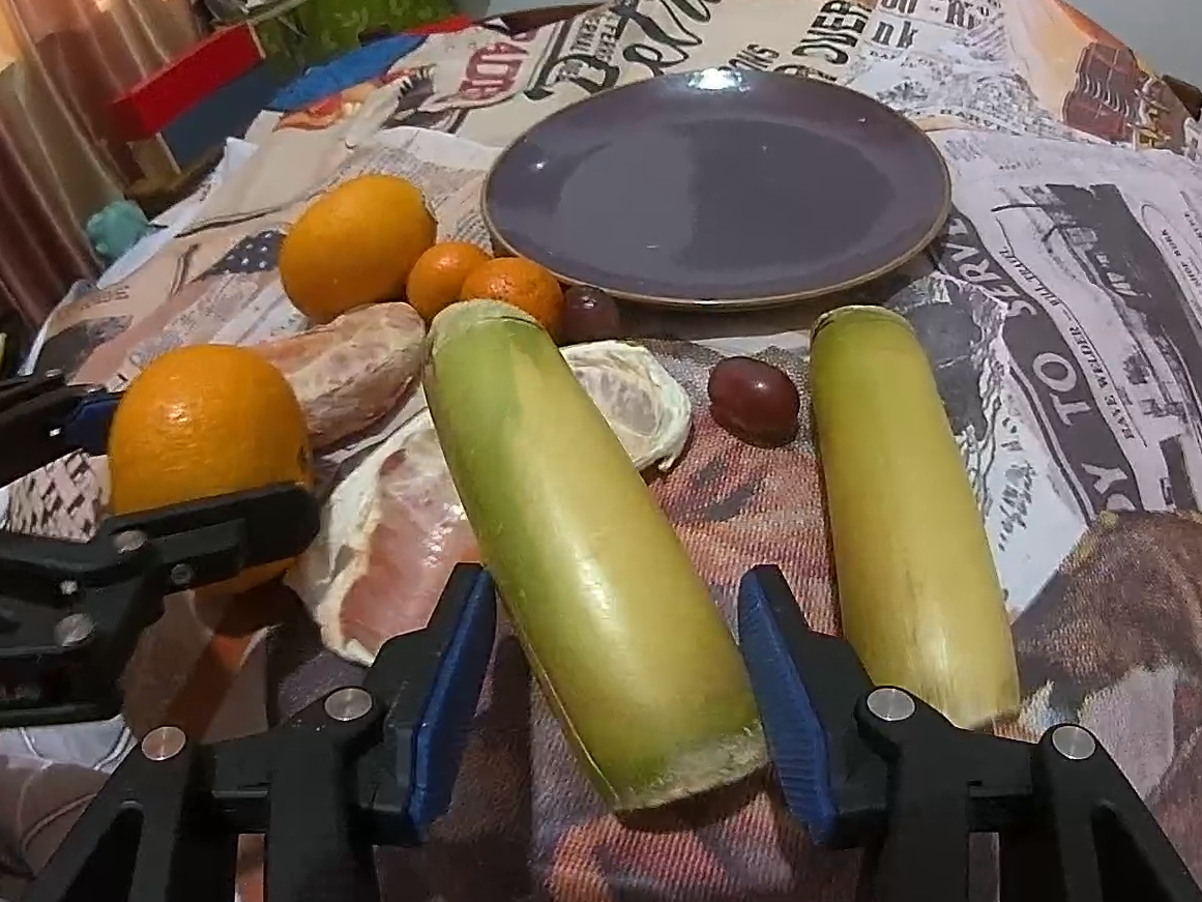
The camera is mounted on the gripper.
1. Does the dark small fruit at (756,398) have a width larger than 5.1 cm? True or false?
False.
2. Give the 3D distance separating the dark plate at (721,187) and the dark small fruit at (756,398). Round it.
13 cm.
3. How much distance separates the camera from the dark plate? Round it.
25 cm.
